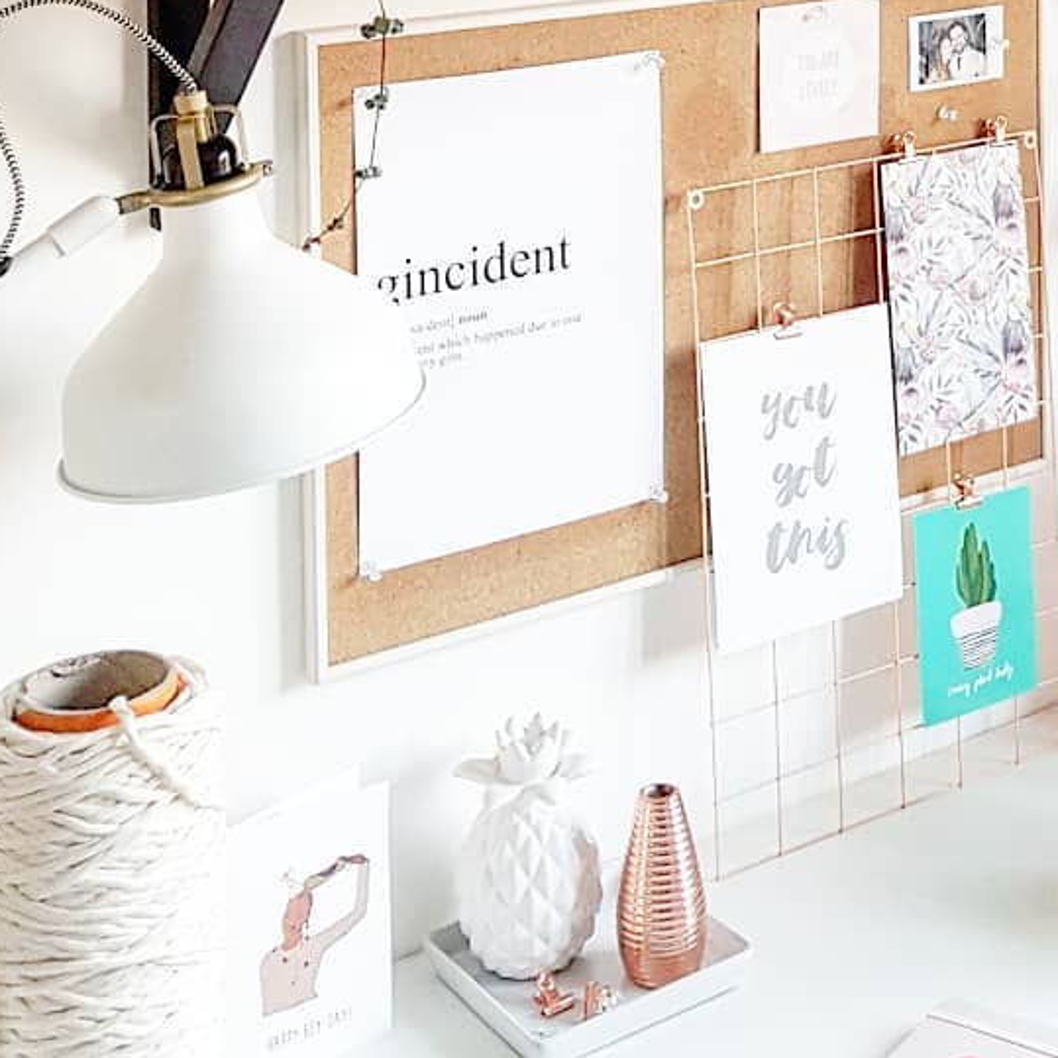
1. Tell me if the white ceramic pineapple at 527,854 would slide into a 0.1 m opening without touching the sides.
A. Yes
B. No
A. Yes
